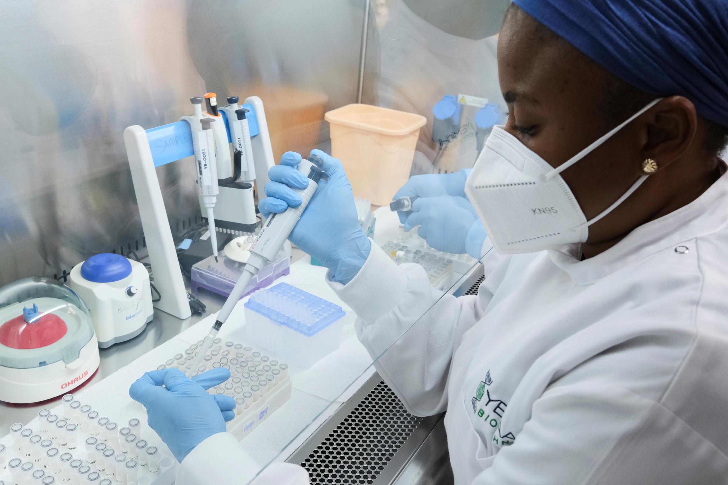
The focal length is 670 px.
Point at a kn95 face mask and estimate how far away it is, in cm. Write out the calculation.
Location: (531, 195)
Endpoints: (468, 198), (646, 179)
Span in the image = sqrt((646 - 468)**2 + (198 - 179)**2) = 179 px
True span ~ 16.1 cm
Distance = focal length * true span / span in the image = 670 * 16.1 / 179 = 60.3 cm
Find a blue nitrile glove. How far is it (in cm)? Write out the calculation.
Location: (320, 215)
Endpoints: (281, 157), (358, 270)
Span in the image = sqrt((358 - 281)**2 + (270 - 157)**2) = 137 px
True span ~ 15.8 cm
Distance = focal length * true span / span in the image = 670 * 15.8 / 137 = 77.3 cm
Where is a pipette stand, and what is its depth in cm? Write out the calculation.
Location: (152, 198)
Endpoints: (154, 305), (250, 96)
Span in the image = sqrt((250 - 154)**2 + (305 - 96)**2) = 230 px
True span ~ 30.2 cm
Distance = focal length * true span / span in the image = 670 * 30.2 / 230 = 88.0 cm
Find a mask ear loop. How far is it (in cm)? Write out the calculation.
Location: (597, 145)
Endpoints: (542, 180), (662, 99)
Span in the image = sqrt((662 - 542)**2 + (180 - 99)**2) = 145 px
True span ~ 11.8 cm
Distance = focal length * true span / span in the image = 670 * 11.8 / 145 = 54.5 cm
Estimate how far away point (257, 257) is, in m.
0.709
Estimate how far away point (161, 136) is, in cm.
86.8
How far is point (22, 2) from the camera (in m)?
0.784
